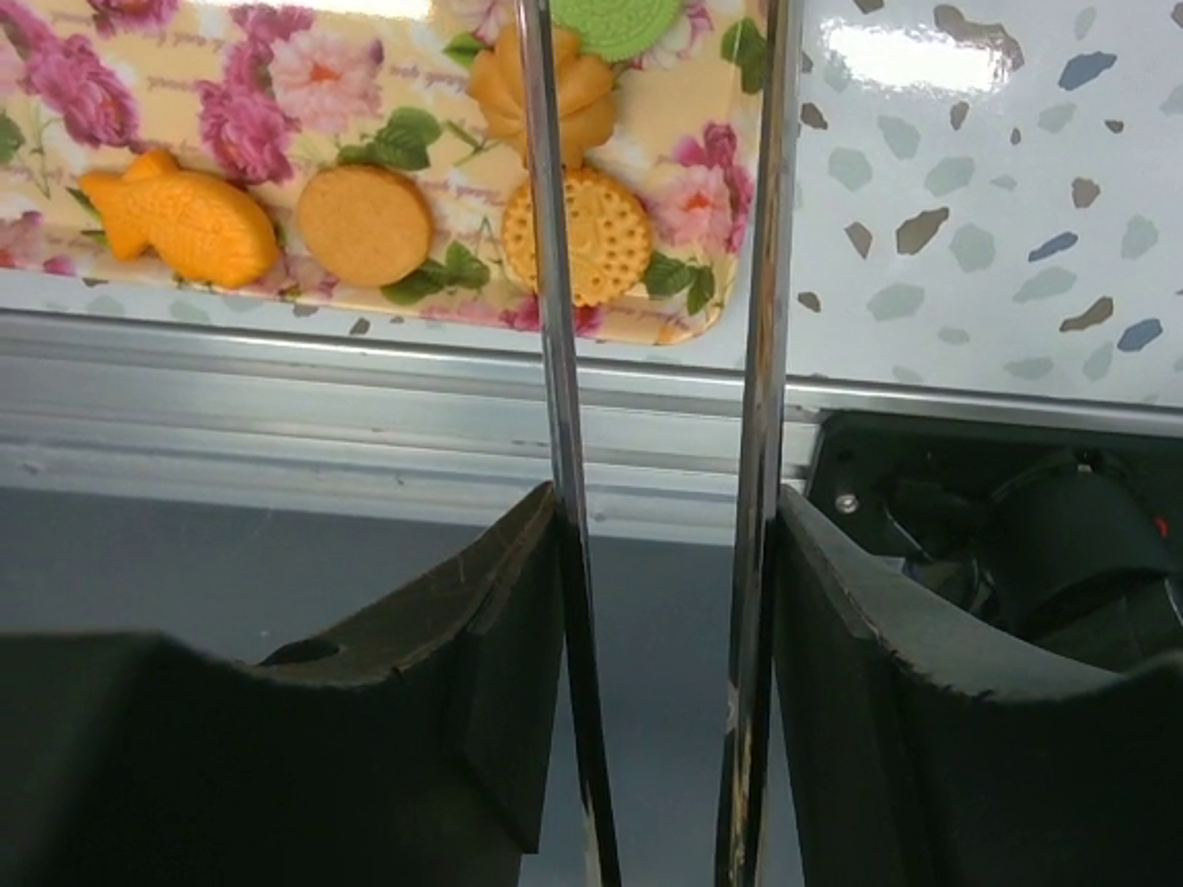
What does the fish-shaped cookie measure lengthwise?
[1] 6.5 centimetres [2] 11.1 centimetres
Answer: [1] 6.5 centimetres
Work out how far the tray is from the camera's viewpoint.
[1] 3.7 centimetres [2] 12.5 centimetres [3] 6.8 centimetres [4] 23.2 centimetres
Answer: [4] 23.2 centimetres
From where this photo was taken, how far away is the fish-shaped cookie?
[1] 41.8 centimetres [2] 69.8 centimetres [3] 25.0 centimetres [4] 116.6 centimetres
Answer: [3] 25.0 centimetres
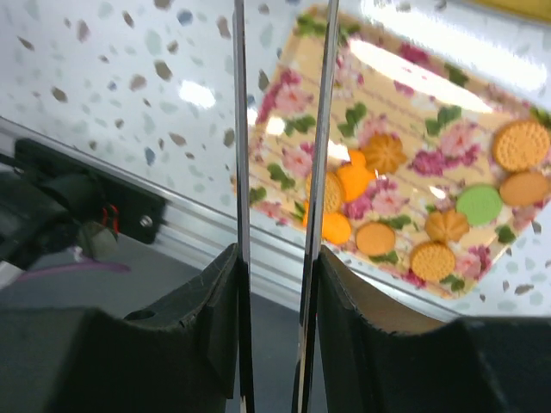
Work out how far the tray @ (394, 89) is from the camera's viewpoint.
[1] 117.7 centimetres [2] 61.7 centimetres [3] 16.9 centimetres [4] 32.3 centimetres
Answer: [4] 32.3 centimetres
From where this photo was taken, how far away is the flower-shaped orange cookie @ (383, 152)?
[1] 32.8 centimetres [2] 60.1 centimetres
Answer: [1] 32.8 centimetres
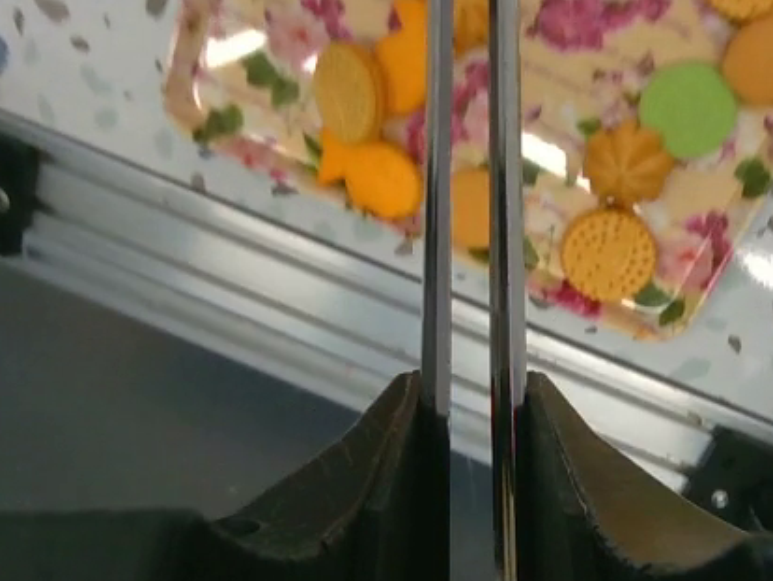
Work out how far the flower-shaped orange cookie @ (628, 165) is from the camera's viewpoint.
[1] 34.3 centimetres [2] 67.3 centimetres
Answer: [1] 34.3 centimetres
